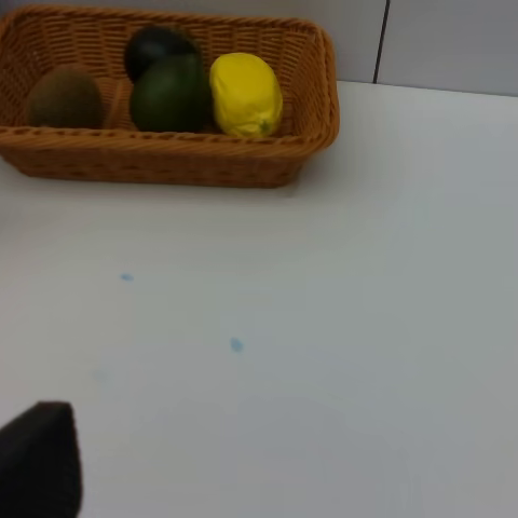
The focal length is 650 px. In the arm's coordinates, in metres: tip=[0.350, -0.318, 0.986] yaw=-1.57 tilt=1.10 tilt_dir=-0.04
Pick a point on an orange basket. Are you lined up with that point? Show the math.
Orange basket: at (146, 162)
Spot straight below the gripper: below the picture
Gap right in the picture ≈ -0.110 m
Gap up in the picture ≈ 0.346 m
Picture right, in the arm's axes = (cos(yaw), sin(yaw)) = (cos(-1.57), sin(-1.57)) = (0.001, -1.000)
Picture up, in the arm's axes = (-sin(yaw), cos(yaw)) = (1.000, 0.001)
Move = gap right × picture right + gap up × picture up = -0.110 × (0.001, -1.000) + 0.346 × (1.000, 0.001) = (0.346, 0.110) m
Goal = tip + move = (0.350, -0.318) + (0.346, 0.110) = (0.696, -0.208) m
Distance to move = √(0.346² + 0.110²) = 0.363 m
Lined up (within 0.02 m)? 0.363 ≥ 0.02, so no
